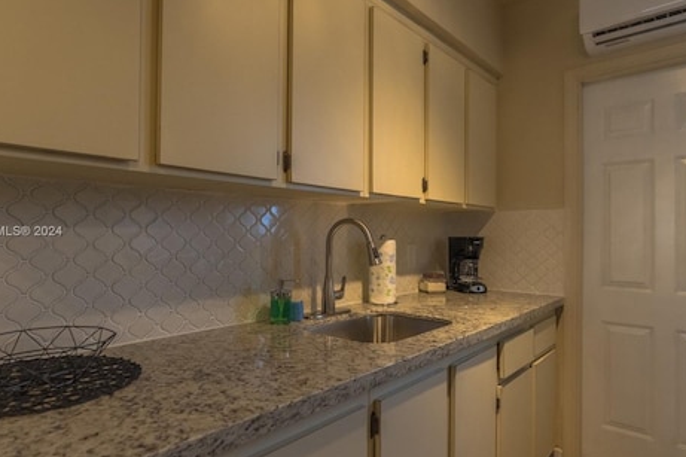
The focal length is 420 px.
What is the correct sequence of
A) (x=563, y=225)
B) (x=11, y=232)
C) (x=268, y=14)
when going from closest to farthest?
(x=11, y=232), (x=268, y=14), (x=563, y=225)

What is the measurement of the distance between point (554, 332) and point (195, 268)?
188 cm

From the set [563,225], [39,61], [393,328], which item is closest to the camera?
[39,61]

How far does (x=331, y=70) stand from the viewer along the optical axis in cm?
139

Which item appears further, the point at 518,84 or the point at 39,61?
the point at 518,84

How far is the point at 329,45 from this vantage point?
4.54 feet

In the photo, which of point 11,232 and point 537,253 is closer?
point 11,232

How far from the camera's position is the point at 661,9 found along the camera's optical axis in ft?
6.15

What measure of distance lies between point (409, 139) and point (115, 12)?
45.2 inches

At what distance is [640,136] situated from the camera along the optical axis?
2.09 meters

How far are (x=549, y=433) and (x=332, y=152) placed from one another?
1.91 meters

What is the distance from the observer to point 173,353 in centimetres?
112

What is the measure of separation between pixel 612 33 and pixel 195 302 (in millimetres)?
2271

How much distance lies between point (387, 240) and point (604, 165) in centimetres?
125

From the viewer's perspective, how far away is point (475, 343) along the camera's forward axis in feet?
4.67

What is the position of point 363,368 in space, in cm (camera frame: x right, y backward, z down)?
(5, -100, 34)

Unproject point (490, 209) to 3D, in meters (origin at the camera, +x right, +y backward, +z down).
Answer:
(0.86, -2.43, -0.11)

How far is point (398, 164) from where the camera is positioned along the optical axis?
1.68 meters

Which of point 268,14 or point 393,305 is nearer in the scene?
point 268,14

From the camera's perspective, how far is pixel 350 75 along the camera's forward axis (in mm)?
1464

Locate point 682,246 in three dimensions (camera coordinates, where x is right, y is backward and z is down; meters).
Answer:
(1.61, -1.97, 0.09)

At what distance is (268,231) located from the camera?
1586 millimetres

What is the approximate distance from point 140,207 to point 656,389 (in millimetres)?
2420
